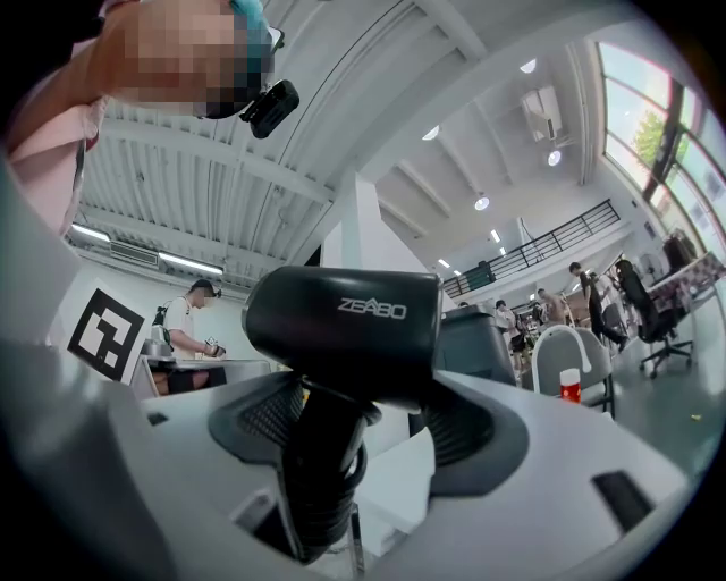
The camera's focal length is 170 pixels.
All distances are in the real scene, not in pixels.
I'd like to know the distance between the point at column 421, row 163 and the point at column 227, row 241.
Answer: 472.7 centimetres or so.
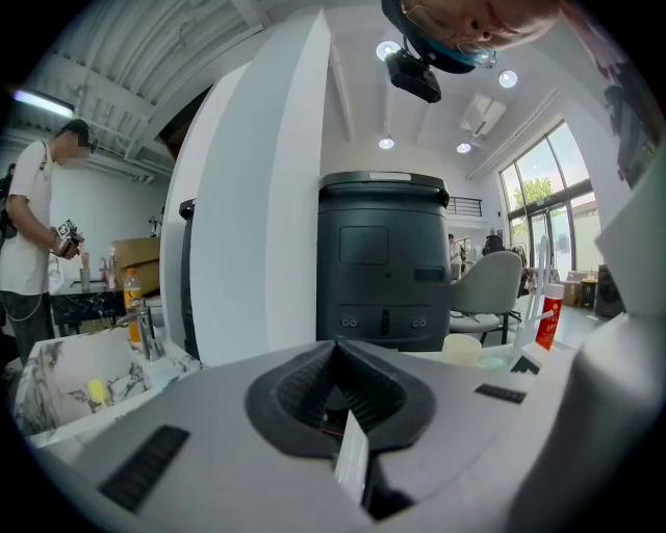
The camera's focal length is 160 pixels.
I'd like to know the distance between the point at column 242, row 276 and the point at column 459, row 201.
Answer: 714.3 centimetres or so.
